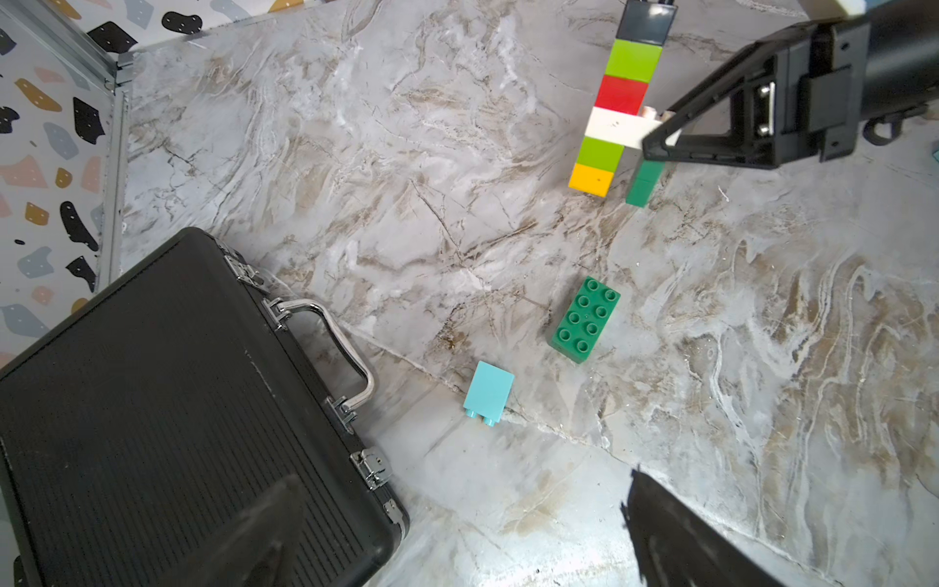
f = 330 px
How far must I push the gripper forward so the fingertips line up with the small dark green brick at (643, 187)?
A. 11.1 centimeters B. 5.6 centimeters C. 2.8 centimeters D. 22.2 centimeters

D

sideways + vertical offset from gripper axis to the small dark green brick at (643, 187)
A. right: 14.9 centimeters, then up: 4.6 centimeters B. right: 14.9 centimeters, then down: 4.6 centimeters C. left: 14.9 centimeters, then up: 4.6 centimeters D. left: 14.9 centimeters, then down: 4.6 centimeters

A

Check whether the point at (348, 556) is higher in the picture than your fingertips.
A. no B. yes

A

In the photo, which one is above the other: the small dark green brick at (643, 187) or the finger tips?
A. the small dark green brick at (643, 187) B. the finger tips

A

